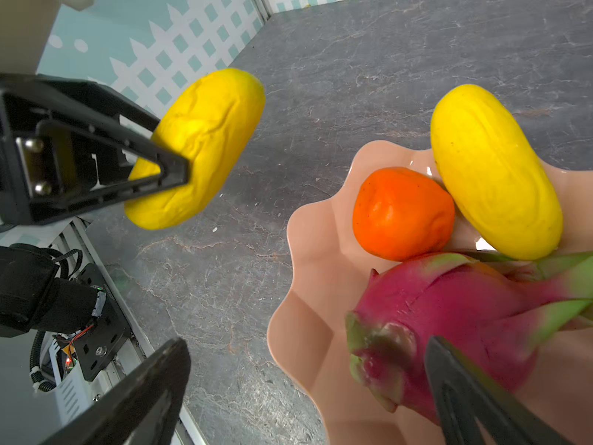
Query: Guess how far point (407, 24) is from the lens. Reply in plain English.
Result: Point (407, 24) appears at a camera distance of 40.6 centimeters.
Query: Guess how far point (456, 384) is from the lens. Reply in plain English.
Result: Point (456, 384) appears at a camera distance of 7.6 centimeters.
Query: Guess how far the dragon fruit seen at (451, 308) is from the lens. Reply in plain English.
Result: The dragon fruit seen at (451, 308) appears at a camera distance of 13.0 centimeters.
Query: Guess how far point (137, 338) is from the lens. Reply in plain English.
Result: Point (137, 338) appears at a camera distance of 34.5 centimeters.
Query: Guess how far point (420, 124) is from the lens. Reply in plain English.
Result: Point (420, 124) appears at a camera distance of 30.4 centimeters.
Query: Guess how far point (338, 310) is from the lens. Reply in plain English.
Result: Point (338, 310) appears at a camera distance of 22.2 centimeters.
